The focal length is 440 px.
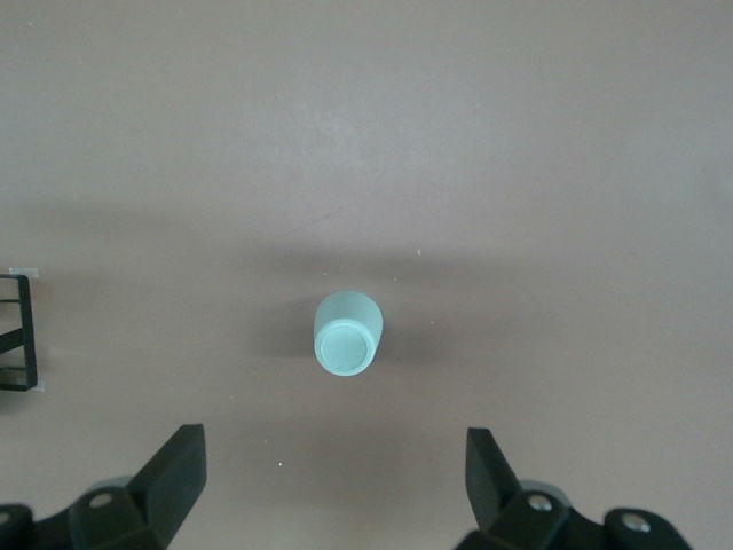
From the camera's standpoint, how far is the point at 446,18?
1.439ft

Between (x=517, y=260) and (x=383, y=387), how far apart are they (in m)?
0.207

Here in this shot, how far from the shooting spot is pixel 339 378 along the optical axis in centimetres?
50.8

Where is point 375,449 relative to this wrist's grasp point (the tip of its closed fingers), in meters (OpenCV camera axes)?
(0.018, 0.145, 0.361)

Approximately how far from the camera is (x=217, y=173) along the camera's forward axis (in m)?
0.466

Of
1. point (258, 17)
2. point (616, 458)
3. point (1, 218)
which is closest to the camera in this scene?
point (258, 17)

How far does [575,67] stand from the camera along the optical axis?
0.447 metres

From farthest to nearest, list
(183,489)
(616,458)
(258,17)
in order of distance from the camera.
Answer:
(616,458), (258,17), (183,489)

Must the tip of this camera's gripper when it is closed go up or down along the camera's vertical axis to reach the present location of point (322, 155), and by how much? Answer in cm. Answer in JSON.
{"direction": "up", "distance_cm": 18.7}

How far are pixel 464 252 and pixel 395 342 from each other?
12.5cm

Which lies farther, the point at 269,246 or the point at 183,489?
the point at 269,246

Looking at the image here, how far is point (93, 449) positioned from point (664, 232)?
0.701 m

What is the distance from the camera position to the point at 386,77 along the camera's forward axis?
449 mm

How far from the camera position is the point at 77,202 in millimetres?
471

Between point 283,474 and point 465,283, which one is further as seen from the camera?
point 283,474

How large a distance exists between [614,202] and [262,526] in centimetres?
55.8

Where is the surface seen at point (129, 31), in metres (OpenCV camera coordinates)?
(-0.240, -0.246, 0.440)

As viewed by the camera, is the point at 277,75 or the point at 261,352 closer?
the point at 277,75

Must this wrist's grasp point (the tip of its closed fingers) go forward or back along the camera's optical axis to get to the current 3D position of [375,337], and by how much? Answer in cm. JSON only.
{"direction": "forward", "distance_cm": 26.8}

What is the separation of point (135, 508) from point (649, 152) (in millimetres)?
534

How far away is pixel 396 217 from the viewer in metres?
0.475

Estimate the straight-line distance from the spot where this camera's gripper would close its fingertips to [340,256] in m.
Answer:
0.329

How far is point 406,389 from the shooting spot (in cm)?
51.1

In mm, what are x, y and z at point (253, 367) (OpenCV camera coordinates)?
(-132, 103, 505)

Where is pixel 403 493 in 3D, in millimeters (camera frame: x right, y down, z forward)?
(42, 263, 535)

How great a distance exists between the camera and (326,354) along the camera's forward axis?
41.4 centimetres

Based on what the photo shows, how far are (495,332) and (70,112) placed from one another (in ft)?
1.672
